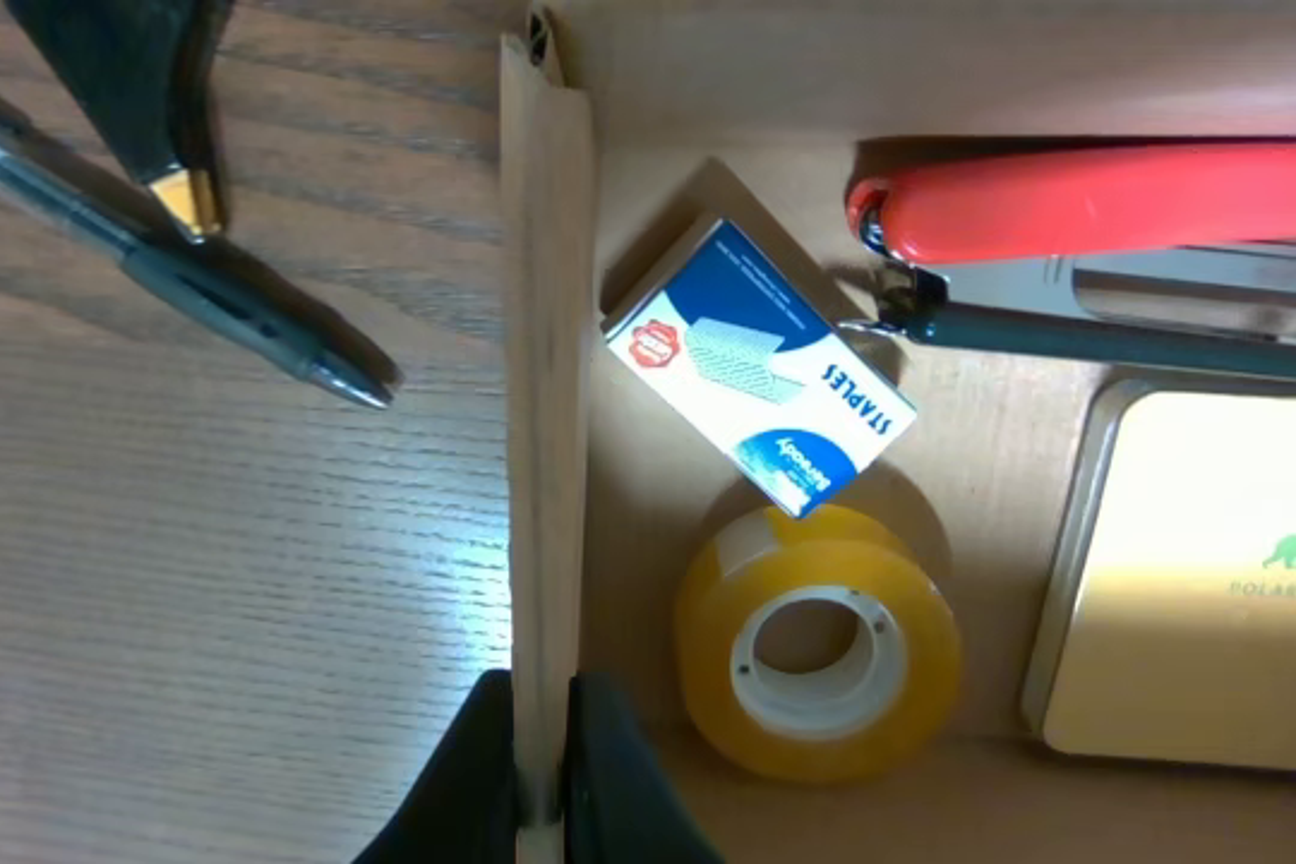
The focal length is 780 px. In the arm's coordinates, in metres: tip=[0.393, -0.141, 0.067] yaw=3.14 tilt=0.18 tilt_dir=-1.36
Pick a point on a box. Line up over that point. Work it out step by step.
Box: at (716, 332)
Going straight down, the gripper lands at: (548, 493)
Gap right in the picture ≈ 0.029 m
Gap up in the picture ≈ 0.039 m
Picture right, in the arm's axes = (cos(yaw), sin(yaw)) = (cos(3.14), sin(3.14)) = (-1.000, 0.002)
Picture up, in the arm's axes = (-sin(yaw), cos(yaw)) = (-0.002, -1.000)
Move = gap right × picture right + gap up × picture up = 0.029 × (-1.000, 0.002) + 0.039 × (-0.002, -1.000) = (-0.029, -0.039) m
New position = tip + move = (0.393, -0.141) + (-0.029, -0.039) = (0.364, -0.180) m
Distance to move = √((-0.029)² + (-0.039)²) = 0.049 m
Lined up already (within 0.02 m)? 0.049 ≥ 0.02, so no
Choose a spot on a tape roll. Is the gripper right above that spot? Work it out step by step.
Tape roll: at (817, 728)
Going straight down, the gripper lands at: (548, 493)
Gap right in the picture ≈ 0.056 m
Gap up in the picture ≈ -0.042 m
Picture right, in the arm's axes = (cos(yaw), sin(yaw)) = (cos(3.14), sin(3.14)) = (-1.000, 0.002)
Picture up, in the arm's axes = (-sin(yaw), cos(yaw)) = (-0.002, -1.000)
Move = gap right × picture right + gap up × picture up = 0.056 × (-1.000, 0.002) + (-0.042) × (-0.002, -1.000) = (-0.056, 0.042) m
New position = tip + move = (0.393, -0.141) + (-0.056, 0.042) = (0.337, -0.099) m
Distance to move = √((-0.056)² + 0.042²) = 0.070 m
Lined up (within 0.02 m)? 0.070 ≥ 0.02, so no
